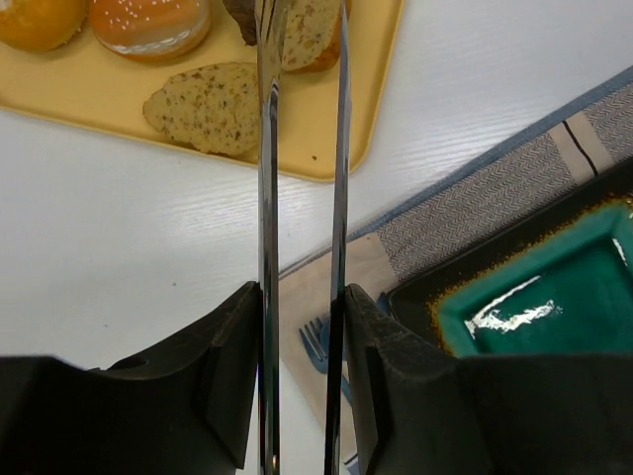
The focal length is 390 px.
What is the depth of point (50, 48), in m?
0.281
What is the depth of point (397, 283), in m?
0.286
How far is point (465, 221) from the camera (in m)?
0.277
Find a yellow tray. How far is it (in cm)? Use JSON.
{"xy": [80, 84], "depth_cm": 29.4}
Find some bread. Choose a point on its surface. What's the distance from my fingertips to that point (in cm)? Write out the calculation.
Where the fingertips would meet: at (304, 285), depth: about 14.9 cm
Bread: at (205, 108), depth: about 26.9 cm
Ahead = object depth - fingertip depth = 26.9 - 14.9 = 12.0 cm
Right of the fingertips: about -7.4 cm
Down from the fingertips: about -11.0 cm
Distance = sqrt(ahead^2 + right^2 + down^2) = sqrt(12.0^2 + (-7.4)^2 + (-11.0)^2) = 17.9 cm
